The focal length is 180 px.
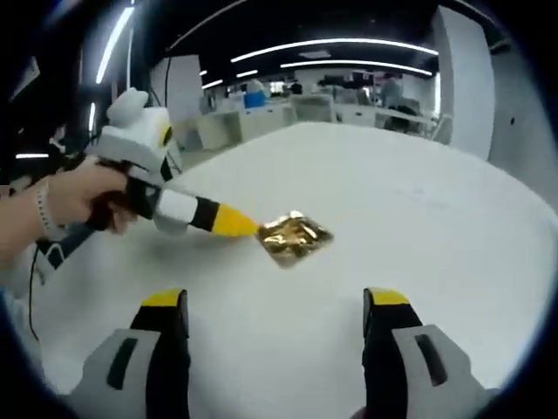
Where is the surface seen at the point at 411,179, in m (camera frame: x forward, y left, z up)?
(0.268, -0.245, 0.056)

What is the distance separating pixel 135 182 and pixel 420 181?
16.03 inches

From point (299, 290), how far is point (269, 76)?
543.0cm

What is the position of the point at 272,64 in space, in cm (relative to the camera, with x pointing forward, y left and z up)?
(384.0, 10.0, 394.2)

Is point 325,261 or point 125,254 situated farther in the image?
point 125,254

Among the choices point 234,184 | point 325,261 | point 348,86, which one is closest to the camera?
point 325,261

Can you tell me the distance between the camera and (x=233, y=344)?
10.2 centimetres

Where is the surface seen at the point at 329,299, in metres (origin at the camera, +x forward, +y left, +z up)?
(0.125, -0.040, -0.068)

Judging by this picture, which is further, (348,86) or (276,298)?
(348,86)

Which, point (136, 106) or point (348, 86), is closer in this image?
point (136, 106)

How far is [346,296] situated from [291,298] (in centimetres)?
4.3

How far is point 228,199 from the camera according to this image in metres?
0.268

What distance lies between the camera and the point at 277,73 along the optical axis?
402.8 centimetres

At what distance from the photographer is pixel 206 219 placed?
148mm

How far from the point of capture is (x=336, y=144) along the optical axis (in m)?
0.459

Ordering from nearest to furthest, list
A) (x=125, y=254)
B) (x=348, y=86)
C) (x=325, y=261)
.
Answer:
(x=325, y=261) → (x=125, y=254) → (x=348, y=86)

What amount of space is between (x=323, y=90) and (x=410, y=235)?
5119 millimetres

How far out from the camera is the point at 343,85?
3.661 m

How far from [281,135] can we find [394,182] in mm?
430

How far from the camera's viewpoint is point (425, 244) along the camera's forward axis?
0.148 m

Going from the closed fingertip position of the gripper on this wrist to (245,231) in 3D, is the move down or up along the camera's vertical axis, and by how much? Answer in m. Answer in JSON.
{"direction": "up", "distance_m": 0.035}

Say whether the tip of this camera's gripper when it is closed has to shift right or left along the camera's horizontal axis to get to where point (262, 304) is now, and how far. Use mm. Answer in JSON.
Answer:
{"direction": "left", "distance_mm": 22}

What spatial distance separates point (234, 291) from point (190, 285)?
1.74 inches

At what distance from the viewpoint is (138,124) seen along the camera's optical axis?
0.382ft

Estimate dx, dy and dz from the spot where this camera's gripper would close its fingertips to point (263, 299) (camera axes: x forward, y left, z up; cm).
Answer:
(0.5, 2.1, -1.4)

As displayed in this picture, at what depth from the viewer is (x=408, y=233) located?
0.167m

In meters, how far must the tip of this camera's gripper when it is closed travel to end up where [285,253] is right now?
0.046
